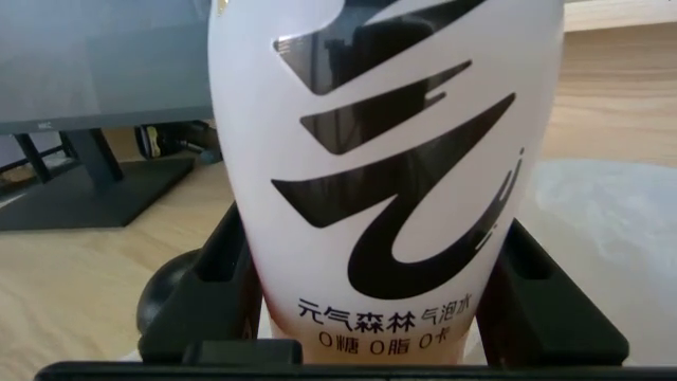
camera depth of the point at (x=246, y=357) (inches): 2.4
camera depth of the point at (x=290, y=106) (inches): 2.1
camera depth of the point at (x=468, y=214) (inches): 2.5
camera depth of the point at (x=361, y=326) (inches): 2.9
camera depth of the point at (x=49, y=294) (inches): 12.9
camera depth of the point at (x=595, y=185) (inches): 12.8
